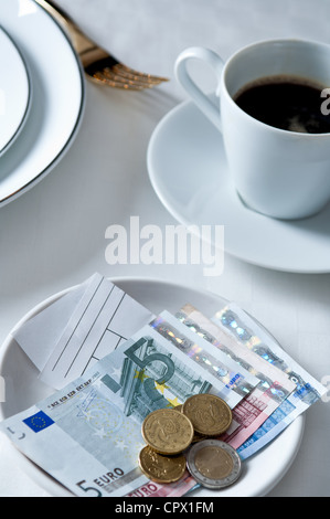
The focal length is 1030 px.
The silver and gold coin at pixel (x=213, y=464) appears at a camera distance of 448 millimetres.
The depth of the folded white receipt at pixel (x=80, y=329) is 496 millimetres.
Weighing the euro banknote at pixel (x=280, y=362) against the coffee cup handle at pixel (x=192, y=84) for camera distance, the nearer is the euro banknote.
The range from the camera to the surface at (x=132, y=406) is 472 millimetres.
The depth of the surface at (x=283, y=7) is 703 millimetres.
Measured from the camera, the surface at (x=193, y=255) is 548 millimetres away.
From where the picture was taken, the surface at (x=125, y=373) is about 482 millimetres away.
